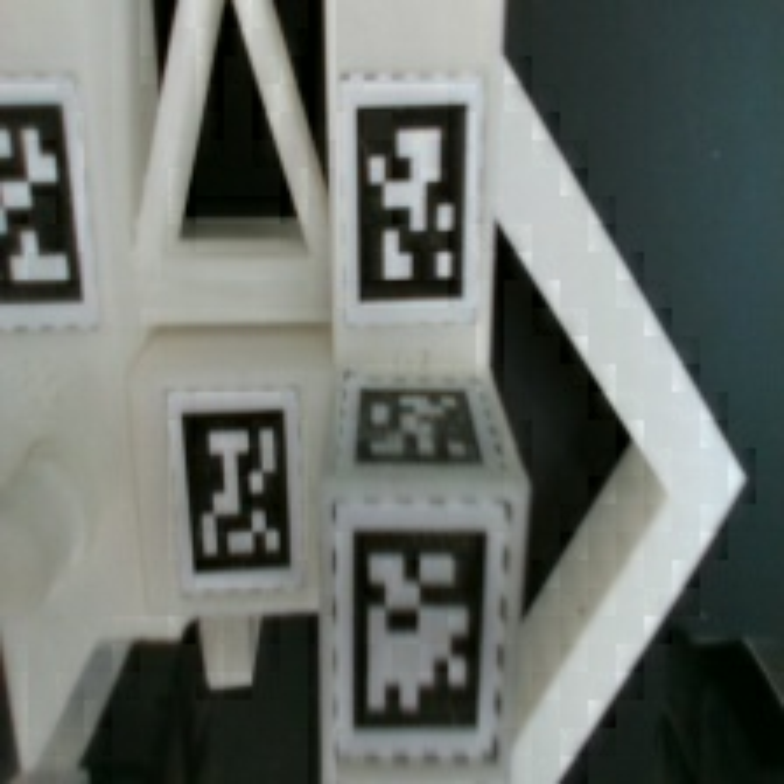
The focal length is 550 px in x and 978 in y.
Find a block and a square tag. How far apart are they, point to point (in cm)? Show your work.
Block: pixel (425, 505), depth ≈ 7.8 cm
Square tag: pixel (236, 456), depth ≈ 10.9 cm
Offset across the image ≈ 3.6 cm
Depth offset = 10.9 − 7.8 = 3.1 cm
Total distance = √(offset across the image² + depth offset²) = √(3.6² + 3.1²) = 4.8 cm
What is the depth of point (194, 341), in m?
0.109
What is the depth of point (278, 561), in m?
0.113
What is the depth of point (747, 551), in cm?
22.9
